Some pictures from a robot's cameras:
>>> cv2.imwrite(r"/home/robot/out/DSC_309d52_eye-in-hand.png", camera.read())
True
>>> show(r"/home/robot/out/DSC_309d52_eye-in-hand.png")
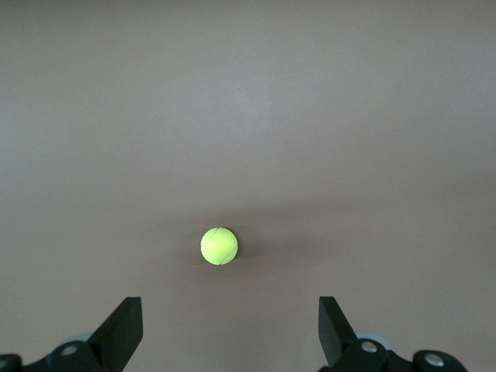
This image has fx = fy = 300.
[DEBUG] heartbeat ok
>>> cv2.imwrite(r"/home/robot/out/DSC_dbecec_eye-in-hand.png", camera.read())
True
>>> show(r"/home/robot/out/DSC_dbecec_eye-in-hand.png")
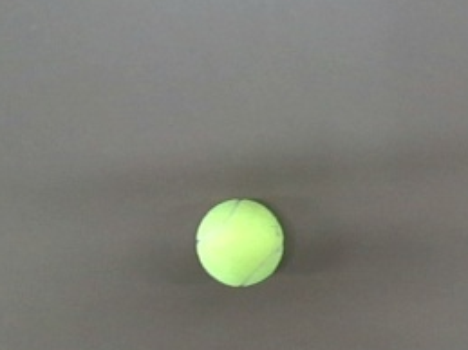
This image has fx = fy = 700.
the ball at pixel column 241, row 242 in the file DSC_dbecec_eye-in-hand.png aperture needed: 6.7 centimetres
